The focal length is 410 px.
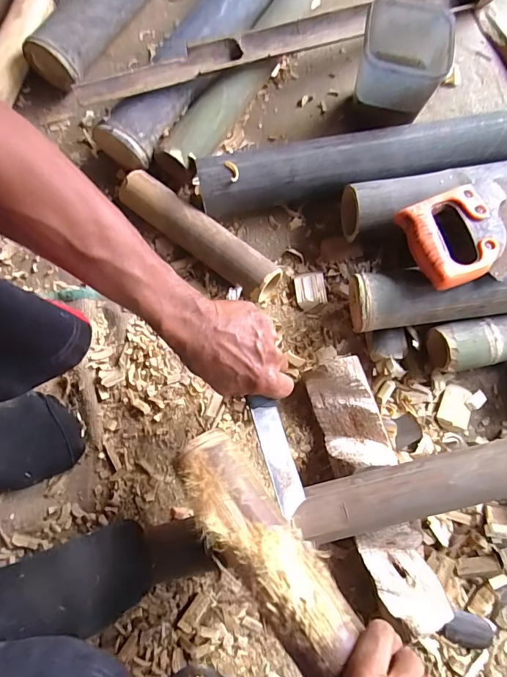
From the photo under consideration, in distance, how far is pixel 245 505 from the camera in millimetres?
365

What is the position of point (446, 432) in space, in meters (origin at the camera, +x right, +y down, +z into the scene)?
(0.244, 0.118, 0.512)

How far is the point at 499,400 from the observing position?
0.521m

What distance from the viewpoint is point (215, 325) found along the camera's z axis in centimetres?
39.7

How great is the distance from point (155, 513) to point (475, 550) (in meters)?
0.379

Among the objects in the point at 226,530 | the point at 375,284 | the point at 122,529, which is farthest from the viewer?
the point at 375,284

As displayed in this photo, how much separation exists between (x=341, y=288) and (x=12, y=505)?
1.578 ft

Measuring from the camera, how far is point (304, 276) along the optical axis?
1.845 feet

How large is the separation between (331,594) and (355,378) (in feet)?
0.730

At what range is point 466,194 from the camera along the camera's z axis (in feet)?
1.592

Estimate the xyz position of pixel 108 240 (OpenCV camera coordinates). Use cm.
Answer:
(-11.7, -7.9, 34.1)

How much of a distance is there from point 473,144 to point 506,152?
5.2 centimetres

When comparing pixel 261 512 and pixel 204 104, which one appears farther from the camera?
pixel 204 104

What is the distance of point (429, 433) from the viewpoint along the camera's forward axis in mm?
511

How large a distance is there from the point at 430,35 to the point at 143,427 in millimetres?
619

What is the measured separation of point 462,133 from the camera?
1.729 feet

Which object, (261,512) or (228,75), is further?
(228,75)

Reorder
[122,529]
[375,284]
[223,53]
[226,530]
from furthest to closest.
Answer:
[223,53], [375,284], [122,529], [226,530]

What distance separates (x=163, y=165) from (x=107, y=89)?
10.6cm

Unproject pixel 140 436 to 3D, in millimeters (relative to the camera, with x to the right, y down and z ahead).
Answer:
(-140, 123, 518)

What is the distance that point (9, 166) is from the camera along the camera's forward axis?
28.8cm

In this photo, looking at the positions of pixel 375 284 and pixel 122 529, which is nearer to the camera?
pixel 122 529

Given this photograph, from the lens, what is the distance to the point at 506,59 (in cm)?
62.0
